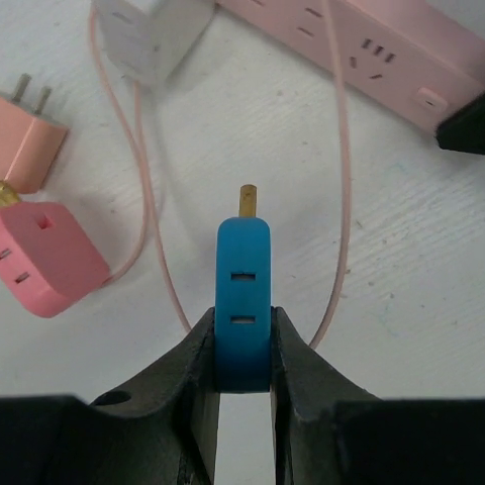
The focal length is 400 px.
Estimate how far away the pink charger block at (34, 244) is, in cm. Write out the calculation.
Real size ≈ 5.5 cm
Edges: (7, 207), (75, 301)
Size in the image = √((75 - 7)² + (301 - 207)²) = 116 px
Depth = focal length × real size / size in the image = 400 × 5.5 / 116 = 19.0 cm
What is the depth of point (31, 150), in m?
0.203
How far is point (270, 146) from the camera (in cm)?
22.6
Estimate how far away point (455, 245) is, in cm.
23.7
